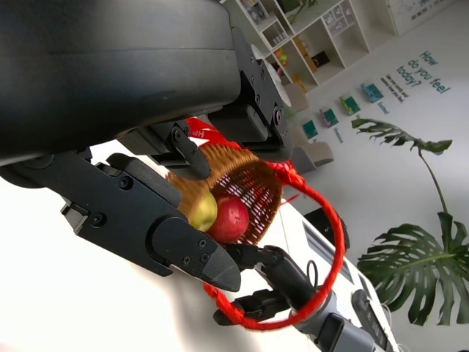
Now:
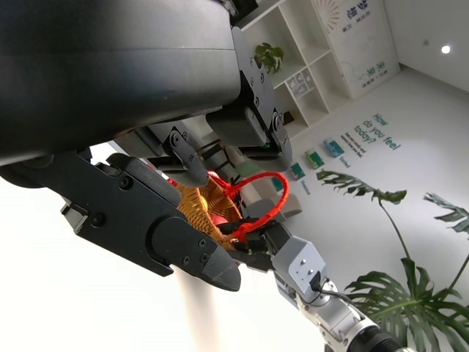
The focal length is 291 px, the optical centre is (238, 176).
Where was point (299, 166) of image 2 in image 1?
[332, 112]
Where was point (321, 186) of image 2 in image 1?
[355, 135]
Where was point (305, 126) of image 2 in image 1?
[342, 68]
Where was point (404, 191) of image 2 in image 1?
[449, 141]
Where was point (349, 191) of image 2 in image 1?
[386, 140]
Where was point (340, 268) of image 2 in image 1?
[370, 217]
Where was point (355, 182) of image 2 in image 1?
[393, 130]
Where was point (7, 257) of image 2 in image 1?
[40, 225]
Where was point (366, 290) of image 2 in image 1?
[396, 241]
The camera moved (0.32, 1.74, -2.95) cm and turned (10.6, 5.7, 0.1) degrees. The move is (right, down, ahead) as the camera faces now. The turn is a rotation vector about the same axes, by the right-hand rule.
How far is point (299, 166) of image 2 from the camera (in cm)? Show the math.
Same point in image 1: (332, 112)
Lens distortion: small
Corrected for the turn = (332, 112) rotated by (-10.6, -5.7, -0.1) degrees = (299, 168)
Shift in y = 168 - 166 = 2 px, too small to triangulate
Depth by eye: about 375.9 cm
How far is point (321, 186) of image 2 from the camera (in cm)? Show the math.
Same point in image 1: (355, 135)
Lens distortion: small
Corrected for the turn = (355, 135) rotated by (-10.6, -5.7, -0.1) degrees = (322, 189)
Shift in y = 189 - 186 = 3 px, too small to triangulate
Depth by eye: about 337.5 cm
